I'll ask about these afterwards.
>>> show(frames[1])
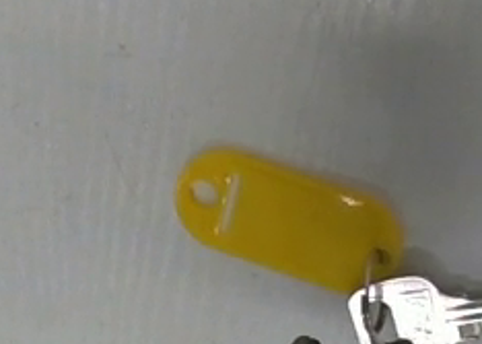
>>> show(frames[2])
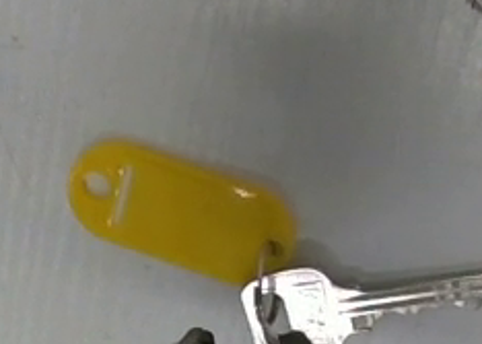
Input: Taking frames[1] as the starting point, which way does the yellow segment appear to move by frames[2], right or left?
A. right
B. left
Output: B.
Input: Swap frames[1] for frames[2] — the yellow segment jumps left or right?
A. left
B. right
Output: A.
